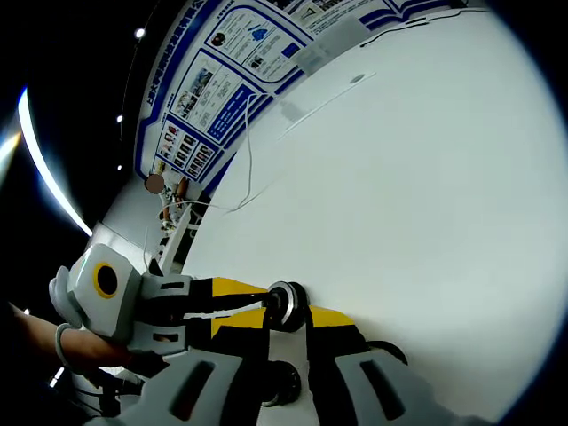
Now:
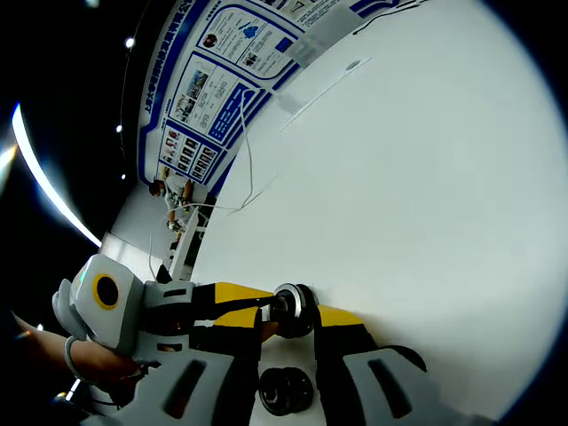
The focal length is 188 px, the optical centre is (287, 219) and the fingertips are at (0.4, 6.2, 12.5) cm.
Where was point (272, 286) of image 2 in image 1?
[267, 283]
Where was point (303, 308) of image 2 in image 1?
[295, 305]
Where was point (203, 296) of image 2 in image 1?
[200, 290]
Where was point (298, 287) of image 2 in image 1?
[291, 285]
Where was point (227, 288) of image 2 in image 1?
[224, 283]
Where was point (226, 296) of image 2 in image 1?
[223, 291]
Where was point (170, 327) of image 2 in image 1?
[166, 317]
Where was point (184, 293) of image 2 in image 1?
[181, 286]
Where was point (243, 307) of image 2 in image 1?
[243, 303]
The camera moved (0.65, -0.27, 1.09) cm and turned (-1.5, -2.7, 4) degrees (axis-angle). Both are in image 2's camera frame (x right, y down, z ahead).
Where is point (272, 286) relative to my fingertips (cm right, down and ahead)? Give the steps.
In image 1: (267, 283)
Lens distortion: small
With the camera's turn undone = (267, 283) rotated by (1.5, 2.7, -4) degrees = (280, 278)
Parallax in x = 280 - 272 = 8 px, too small to triangulate
Estimated depth: about 18.6 cm
Right of the camera: about -1.5 cm
Down from the camera: about 6.9 cm
From the fingertips = (right, down, depth) - fingertips = (-1.5, 6.9, 18.6) - (0.4, 6.2, 12.5) = (-1.9, 0.7, 6.1) cm
Between the fingers? no
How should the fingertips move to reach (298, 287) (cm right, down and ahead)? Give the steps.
In image 1: (291, 285)
Lens distortion: small
With the camera's turn undone = (291, 285) rotated by (1.5, 2.7, -4) degrees = (304, 279)
Parallax in y = 279 - 287 = -8 px, too small to triangulate
Estimated depth: about 13.1 cm
Right of the camera: about 0.8 cm
Down from the camera: about 5.0 cm
From the fingertips = (right, down, depth) - fingertips = (0.8, 5.0, 13.1) - (0.4, 6.2, 12.5) = (0.4, -1.2, 0.6) cm
Between the fingers? maybe
